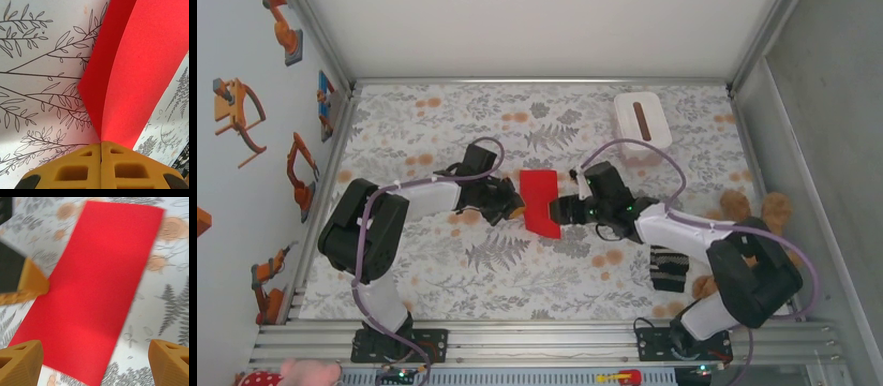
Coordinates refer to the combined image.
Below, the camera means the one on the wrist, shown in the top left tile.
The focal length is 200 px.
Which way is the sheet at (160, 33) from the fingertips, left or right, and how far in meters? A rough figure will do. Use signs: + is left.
-0.03
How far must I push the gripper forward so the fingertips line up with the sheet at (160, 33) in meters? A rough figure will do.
0.04
